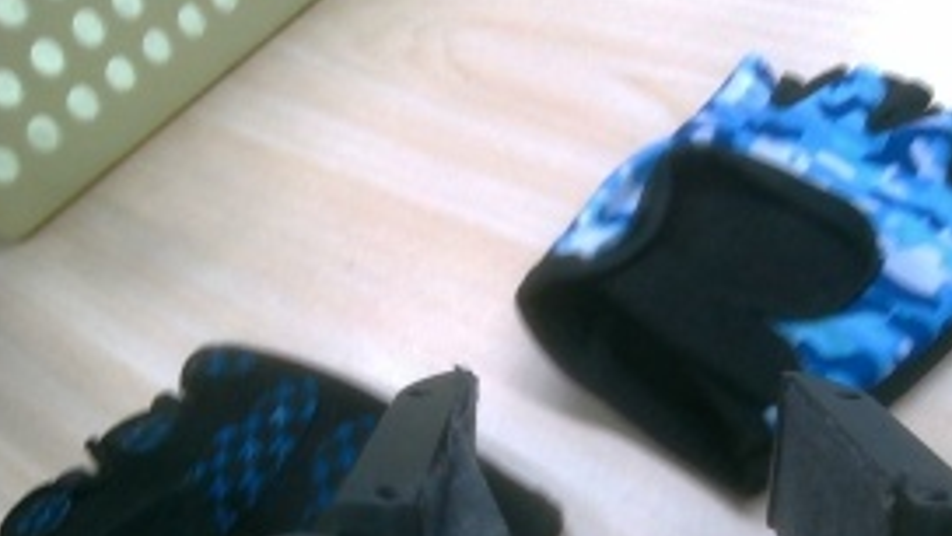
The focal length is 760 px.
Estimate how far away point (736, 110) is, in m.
0.199
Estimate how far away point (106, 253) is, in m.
0.226
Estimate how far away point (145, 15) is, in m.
0.234
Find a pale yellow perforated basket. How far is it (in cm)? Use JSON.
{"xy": [12, 61], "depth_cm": 21.1}
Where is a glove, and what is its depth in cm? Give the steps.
Pixel: (806, 239)
Edge pixels: (681, 126), (923, 369)
Size in pixels = sqrt((923 - 681)^2 + (369 - 126)^2) = 343 px
Real size: about 8.1 cm
Depth = focal length * real size / size in pixels = 760 * 8.1 / 343 = 17.9 cm
